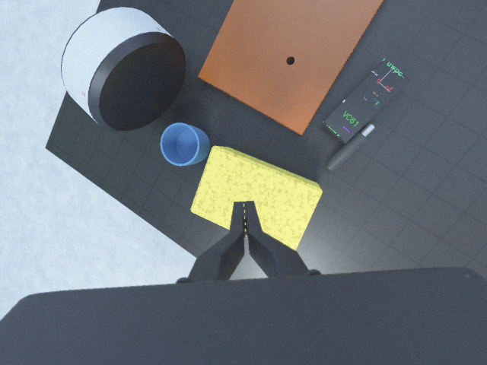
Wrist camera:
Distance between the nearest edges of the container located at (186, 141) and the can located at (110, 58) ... 22 mm
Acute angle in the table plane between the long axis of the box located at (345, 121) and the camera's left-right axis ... 47 deg
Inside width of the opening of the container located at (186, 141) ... 32 mm
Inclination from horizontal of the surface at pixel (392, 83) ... 0 deg
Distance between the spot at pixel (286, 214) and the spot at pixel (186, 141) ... 114 mm
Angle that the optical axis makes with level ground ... 75 deg
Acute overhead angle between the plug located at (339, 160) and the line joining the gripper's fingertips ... 44 deg
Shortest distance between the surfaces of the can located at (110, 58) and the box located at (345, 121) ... 118 mm
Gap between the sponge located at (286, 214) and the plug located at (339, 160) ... 14 mm
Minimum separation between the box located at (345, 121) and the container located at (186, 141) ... 97 mm
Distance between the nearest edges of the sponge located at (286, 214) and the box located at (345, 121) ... 37 mm
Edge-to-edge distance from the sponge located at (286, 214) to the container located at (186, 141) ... 14 mm
